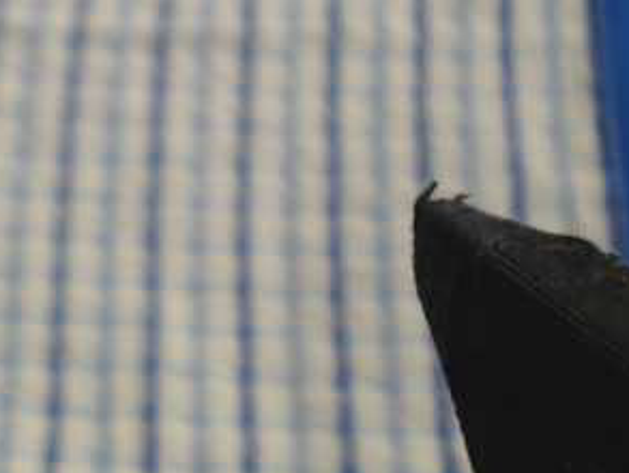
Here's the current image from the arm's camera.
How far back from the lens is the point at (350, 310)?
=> 15.5 inches
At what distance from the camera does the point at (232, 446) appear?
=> 14.7 inches
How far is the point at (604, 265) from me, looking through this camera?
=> 5.2 inches
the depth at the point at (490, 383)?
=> 5.7 inches
